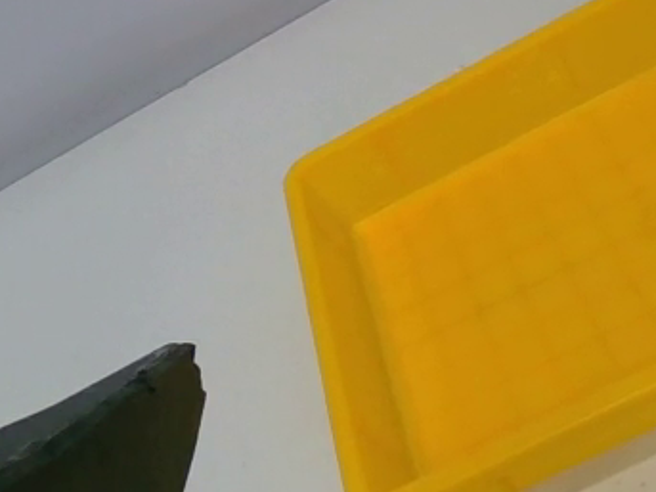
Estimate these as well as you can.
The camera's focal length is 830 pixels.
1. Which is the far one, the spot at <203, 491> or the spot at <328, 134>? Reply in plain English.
The spot at <328, 134> is farther.
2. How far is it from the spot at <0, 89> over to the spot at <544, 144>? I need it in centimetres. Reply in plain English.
Roughly 48.9 centimetres.
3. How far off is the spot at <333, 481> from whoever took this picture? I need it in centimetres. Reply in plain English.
The camera is 44.5 centimetres from the spot at <333, 481>.
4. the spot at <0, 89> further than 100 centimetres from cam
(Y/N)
N
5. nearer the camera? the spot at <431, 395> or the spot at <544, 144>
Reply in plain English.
The spot at <431, 395> is closer.
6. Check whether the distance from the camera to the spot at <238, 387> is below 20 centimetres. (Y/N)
N
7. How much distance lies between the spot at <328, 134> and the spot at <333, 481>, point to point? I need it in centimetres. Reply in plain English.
28.3 centimetres
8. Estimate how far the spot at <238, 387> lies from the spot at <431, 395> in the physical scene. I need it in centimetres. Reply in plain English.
approx 14.2 centimetres
